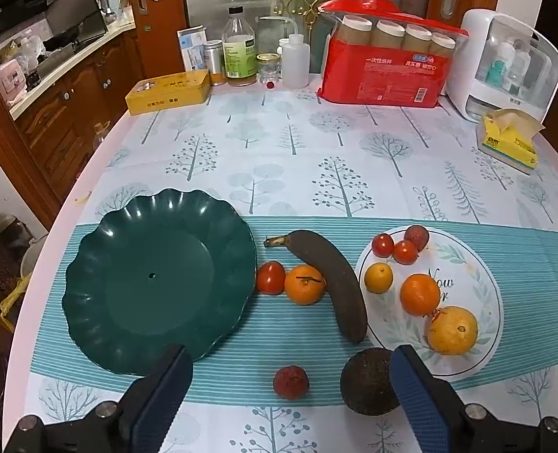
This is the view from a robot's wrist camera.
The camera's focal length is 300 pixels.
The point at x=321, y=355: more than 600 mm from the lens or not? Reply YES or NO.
NO

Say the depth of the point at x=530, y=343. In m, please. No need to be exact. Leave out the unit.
0.26

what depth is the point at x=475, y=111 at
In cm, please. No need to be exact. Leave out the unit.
56

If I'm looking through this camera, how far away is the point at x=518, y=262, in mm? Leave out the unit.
336

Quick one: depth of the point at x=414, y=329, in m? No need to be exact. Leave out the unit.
0.28

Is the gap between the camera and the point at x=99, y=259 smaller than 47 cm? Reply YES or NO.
YES

